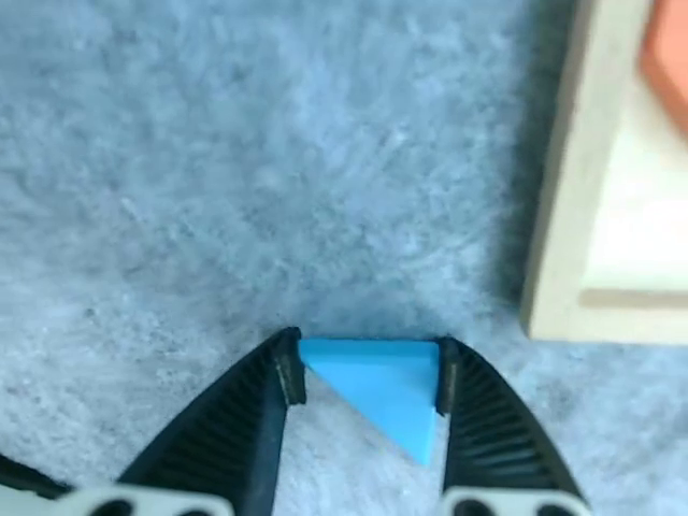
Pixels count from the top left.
Operator: What is the direct line distance between the spot at pixel (173, 478) and the spot at pixel (590, 466)?
(a) 6 cm
(b) 22 cm
(c) 11 cm
Robot: (c) 11 cm
Operator: Estimate the camera's range to the spot at pixel (383, 111).
(a) 37 cm
(b) 5 cm
(c) 10 cm
(d) 19 cm
Robot: (c) 10 cm
Operator: Which of the light blue triangle at pixel (386, 389) and the spot at pixel (173, 478) is at the greater distance from the camera?
(a) the spot at pixel (173, 478)
(b) the light blue triangle at pixel (386, 389)
Robot: (b) the light blue triangle at pixel (386, 389)
